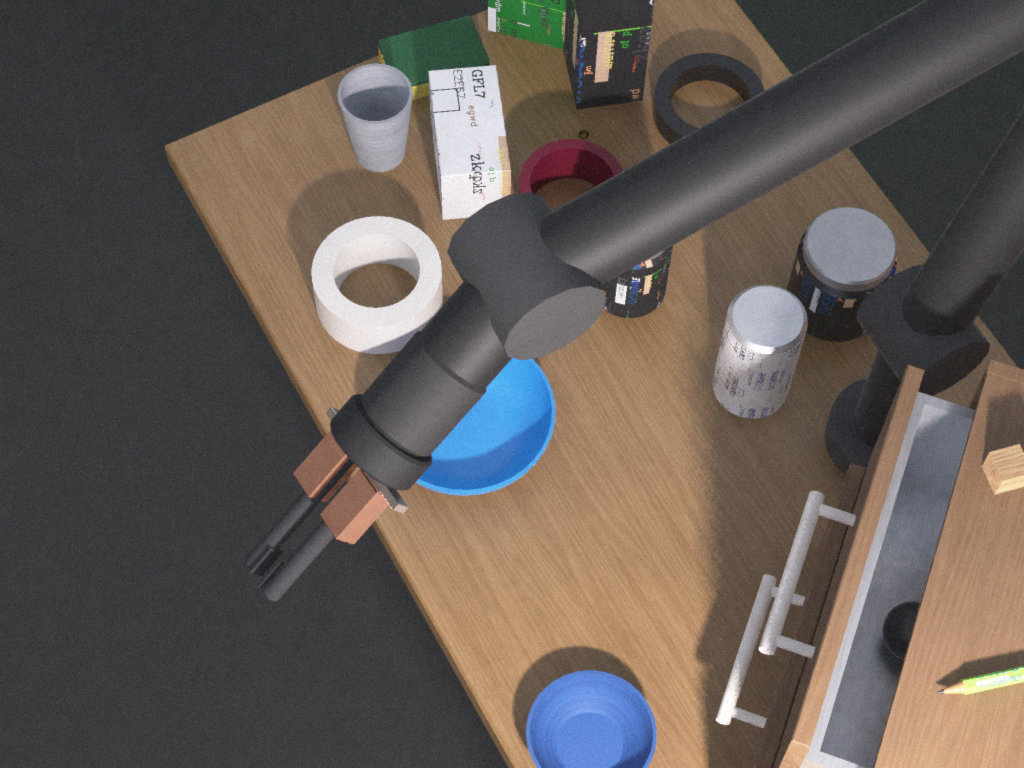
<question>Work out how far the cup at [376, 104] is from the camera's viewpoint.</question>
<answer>Around 1.74 metres</answer>
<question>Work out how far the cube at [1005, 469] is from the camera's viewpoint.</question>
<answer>Around 1.21 metres</answer>
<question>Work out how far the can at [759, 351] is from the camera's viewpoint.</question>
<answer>Around 1.52 metres</answer>
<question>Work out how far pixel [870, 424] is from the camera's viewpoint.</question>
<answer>Around 1.55 metres</answer>
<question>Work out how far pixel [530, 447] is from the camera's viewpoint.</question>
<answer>Around 1.59 metres</answer>
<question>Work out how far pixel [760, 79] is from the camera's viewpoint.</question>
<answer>Around 1.80 metres</answer>
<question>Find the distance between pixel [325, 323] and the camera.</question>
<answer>Around 1.65 metres</answer>
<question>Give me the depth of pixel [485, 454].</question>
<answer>Around 1.60 metres</answer>
